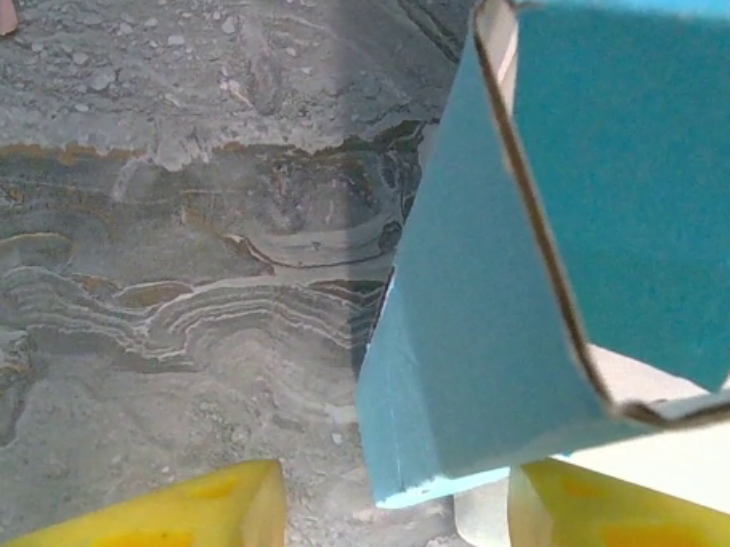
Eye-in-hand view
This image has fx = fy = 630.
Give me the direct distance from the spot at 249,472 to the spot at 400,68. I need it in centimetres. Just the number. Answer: 14.2
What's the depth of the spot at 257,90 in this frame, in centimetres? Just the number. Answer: 17.3
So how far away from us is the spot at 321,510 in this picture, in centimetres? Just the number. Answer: 15.4
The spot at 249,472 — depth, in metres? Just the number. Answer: 0.085
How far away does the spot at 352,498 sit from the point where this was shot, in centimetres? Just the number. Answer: 15.8
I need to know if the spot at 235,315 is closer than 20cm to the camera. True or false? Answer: True.
